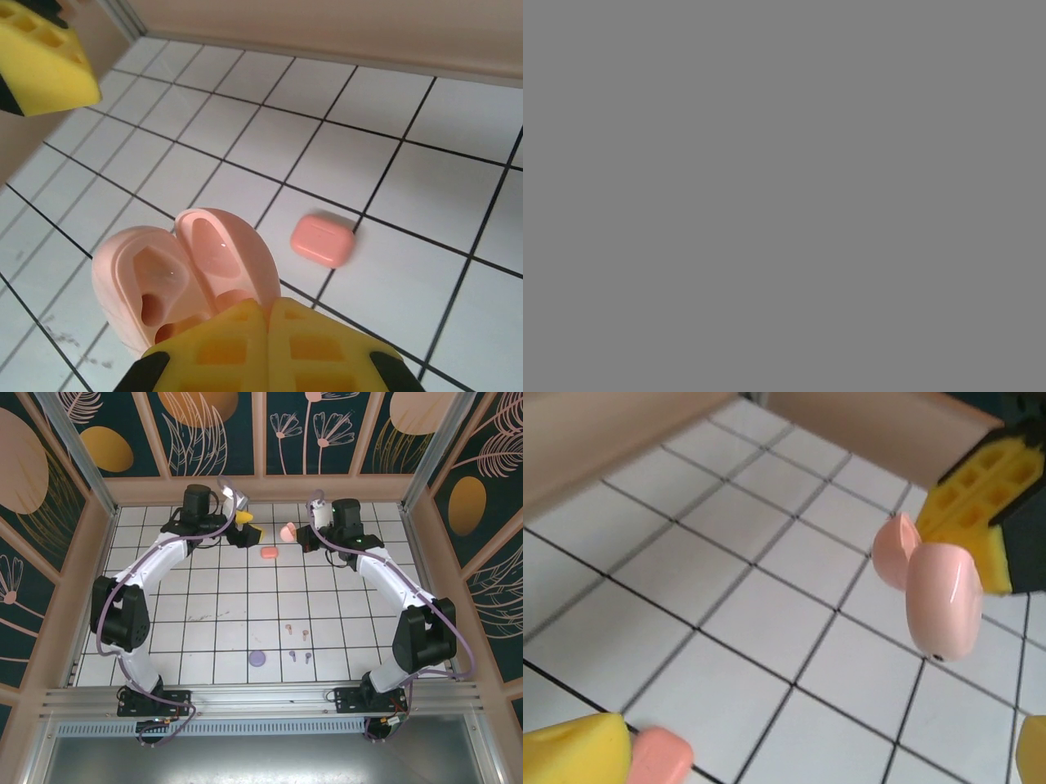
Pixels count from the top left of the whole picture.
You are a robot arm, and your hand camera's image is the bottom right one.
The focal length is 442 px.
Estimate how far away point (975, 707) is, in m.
0.417
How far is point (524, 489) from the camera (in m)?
0.439
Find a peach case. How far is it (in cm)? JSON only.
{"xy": [943, 598], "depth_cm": 13.9}
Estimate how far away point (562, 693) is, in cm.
32.6
